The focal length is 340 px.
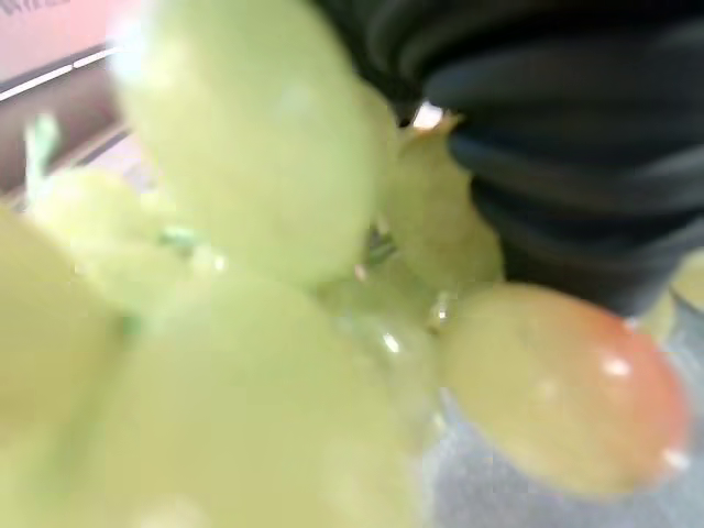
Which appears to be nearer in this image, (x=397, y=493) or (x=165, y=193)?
(x=397, y=493)

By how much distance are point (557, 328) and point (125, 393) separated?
91 mm

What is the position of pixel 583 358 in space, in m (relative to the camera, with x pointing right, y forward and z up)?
(0.041, 0.064, -0.014)

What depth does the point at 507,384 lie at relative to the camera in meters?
0.071

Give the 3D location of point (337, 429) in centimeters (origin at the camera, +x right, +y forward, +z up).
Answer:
(-0.5, 7.2, -3.1)

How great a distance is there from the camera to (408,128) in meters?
0.088

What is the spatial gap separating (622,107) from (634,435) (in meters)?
0.054

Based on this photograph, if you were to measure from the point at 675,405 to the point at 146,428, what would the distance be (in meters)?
0.104

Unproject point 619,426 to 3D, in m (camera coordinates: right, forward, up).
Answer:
(0.045, 0.060, -0.025)

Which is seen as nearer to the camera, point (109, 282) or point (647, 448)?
point (647, 448)

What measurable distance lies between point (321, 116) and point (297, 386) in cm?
6.1

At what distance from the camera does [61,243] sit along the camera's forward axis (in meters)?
0.090

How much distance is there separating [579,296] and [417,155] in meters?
0.046

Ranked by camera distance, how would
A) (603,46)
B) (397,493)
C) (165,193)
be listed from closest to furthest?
(603,46) → (397,493) → (165,193)

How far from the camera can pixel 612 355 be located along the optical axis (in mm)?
62

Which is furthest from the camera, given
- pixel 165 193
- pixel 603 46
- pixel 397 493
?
pixel 165 193

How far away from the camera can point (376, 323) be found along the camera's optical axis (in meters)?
0.091

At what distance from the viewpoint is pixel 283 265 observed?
3.63 inches

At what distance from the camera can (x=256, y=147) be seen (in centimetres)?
7.5

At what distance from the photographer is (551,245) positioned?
59mm

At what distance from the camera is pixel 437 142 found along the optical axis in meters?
0.078

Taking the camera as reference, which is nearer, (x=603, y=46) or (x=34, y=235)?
(x=603, y=46)

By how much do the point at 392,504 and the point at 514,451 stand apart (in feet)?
0.090
